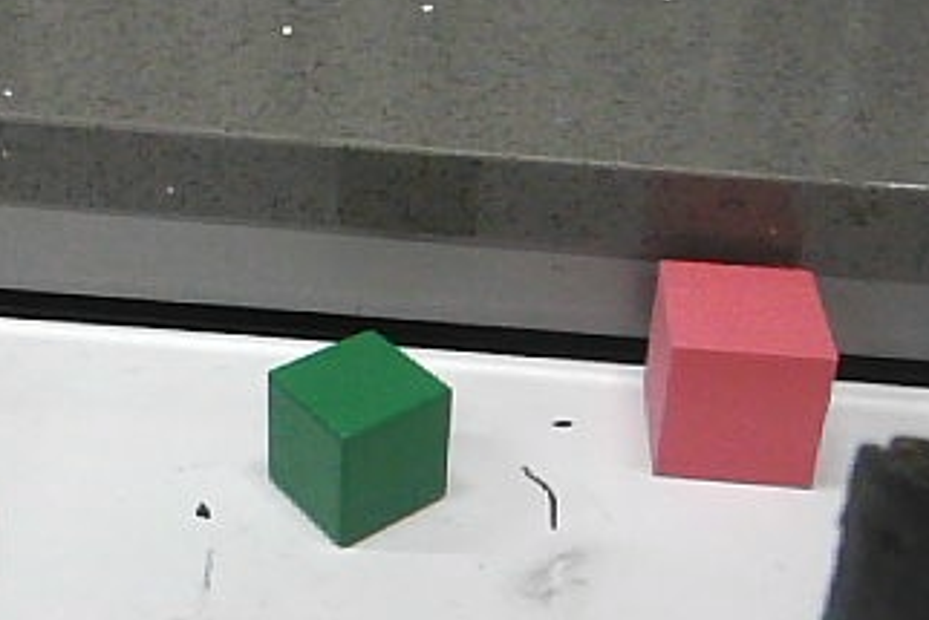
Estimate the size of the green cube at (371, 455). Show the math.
True size ≈ 6.4 cm
Endpoints: (321, 354), (402, 516)
Size in pixels = √((402 - 321)² + (516 - 354)²) = 181 px
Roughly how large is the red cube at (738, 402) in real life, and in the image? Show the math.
True size ≈ 8.2 cm
Endpoints: (733, 478), (748, 265)
Size in pixels = √((748 - 733)² + (478 - 265)²) = 214 px
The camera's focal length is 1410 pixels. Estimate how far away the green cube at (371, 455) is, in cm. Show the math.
Distance from the camera = focal length × true size / size in pixels = 1410 × 6.4 / 181 = 49.9 cm
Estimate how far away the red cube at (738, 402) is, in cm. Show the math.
Distance from the camera = focal length × true size / size in pixels = 1410 × 8.2 / 214 = 54.0 cm
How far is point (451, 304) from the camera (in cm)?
59.9
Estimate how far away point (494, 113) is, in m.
0.592
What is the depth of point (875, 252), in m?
0.566
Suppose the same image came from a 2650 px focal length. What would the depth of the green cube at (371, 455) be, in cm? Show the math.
Distance from the camera = focal length × true size / size in pixels = 2650 × 6.4 / 181 = 93.7 cm
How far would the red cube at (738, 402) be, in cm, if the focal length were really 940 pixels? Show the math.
Distance from the camera = focal length × true size / size in pixels = 940 × 8.2 / 214 = 36.0 cm
